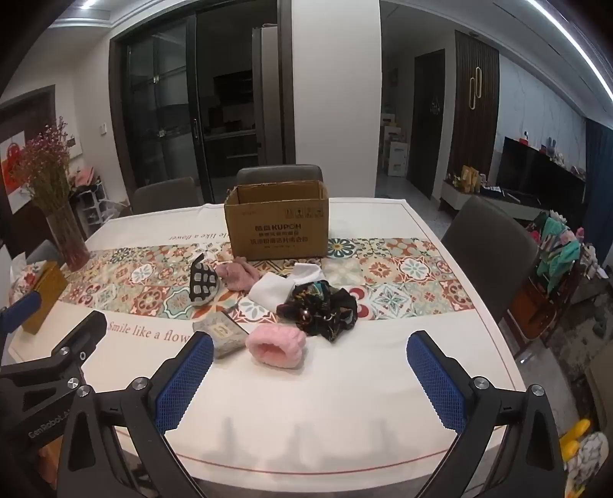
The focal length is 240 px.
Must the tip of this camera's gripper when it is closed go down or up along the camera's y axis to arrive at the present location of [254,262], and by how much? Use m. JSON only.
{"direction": "up", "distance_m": 0.041}

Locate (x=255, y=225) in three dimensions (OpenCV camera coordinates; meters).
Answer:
(-0.121, -0.086, 0.508)

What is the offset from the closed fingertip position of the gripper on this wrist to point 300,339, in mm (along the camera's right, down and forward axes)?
(-17, 78, 218)

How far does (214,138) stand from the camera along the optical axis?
3041 mm

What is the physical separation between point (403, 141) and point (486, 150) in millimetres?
1540

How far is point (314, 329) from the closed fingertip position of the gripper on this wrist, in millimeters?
279

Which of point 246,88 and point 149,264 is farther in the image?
point 246,88

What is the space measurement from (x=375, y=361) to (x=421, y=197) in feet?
9.99

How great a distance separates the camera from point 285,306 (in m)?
0.41

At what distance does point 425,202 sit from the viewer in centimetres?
272.3

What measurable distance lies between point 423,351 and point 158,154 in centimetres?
219.6

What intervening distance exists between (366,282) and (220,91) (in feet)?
12.61

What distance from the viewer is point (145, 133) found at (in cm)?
140.0

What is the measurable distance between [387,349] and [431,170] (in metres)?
3.06

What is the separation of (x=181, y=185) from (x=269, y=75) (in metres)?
1.12

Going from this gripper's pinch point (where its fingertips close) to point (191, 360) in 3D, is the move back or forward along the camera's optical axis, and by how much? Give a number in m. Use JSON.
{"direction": "back", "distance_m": 0.047}

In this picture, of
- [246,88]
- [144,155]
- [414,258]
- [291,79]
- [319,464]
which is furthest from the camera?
[246,88]

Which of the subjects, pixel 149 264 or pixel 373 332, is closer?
pixel 373 332

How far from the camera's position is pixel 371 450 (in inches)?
9.34

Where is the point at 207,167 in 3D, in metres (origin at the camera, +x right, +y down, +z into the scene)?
(-0.825, -0.773, 1.647)

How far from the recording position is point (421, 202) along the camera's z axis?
8.944 ft

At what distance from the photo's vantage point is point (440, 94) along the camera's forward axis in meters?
2.04

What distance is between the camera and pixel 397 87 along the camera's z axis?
2.97 metres

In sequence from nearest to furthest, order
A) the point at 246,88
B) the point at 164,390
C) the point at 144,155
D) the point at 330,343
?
the point at 164,390 < the point at 330,343 < the point at 144,155 < the point at 246,88

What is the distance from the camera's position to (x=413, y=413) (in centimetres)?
27.4

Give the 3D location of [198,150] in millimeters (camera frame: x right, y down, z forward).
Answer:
(-866, -878, 1532)

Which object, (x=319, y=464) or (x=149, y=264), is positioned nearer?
(x=319, y=464)
